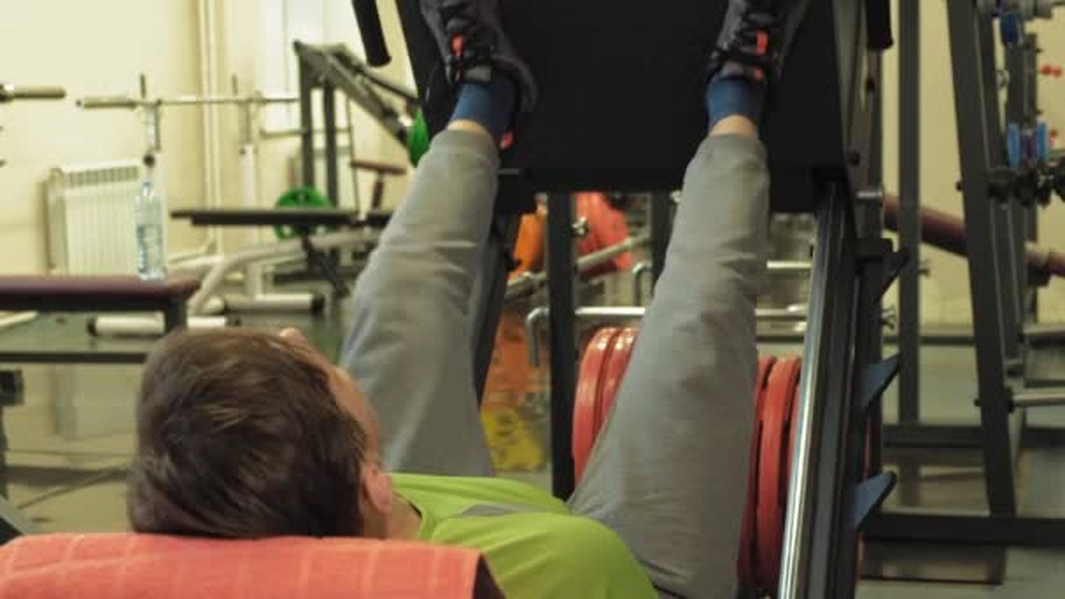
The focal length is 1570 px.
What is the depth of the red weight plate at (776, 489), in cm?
250.4
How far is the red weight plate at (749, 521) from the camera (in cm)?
251.2
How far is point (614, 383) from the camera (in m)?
2.67
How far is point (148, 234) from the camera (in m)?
6.01
